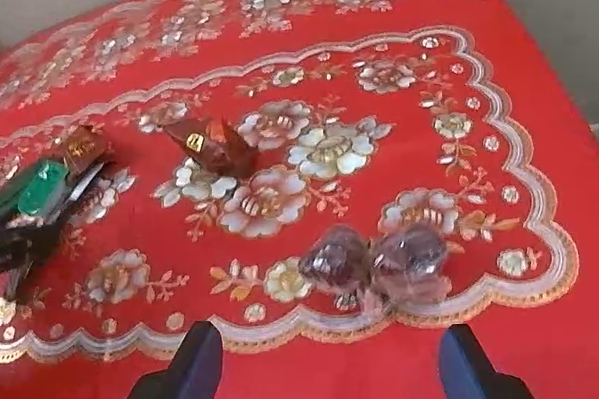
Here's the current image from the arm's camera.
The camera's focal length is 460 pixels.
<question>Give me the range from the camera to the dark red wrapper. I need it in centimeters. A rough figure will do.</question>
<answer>30 cm.</answer>
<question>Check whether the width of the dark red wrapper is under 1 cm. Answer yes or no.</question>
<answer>No.</answer>
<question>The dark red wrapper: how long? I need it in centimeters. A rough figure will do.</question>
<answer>6 cm.</answer>
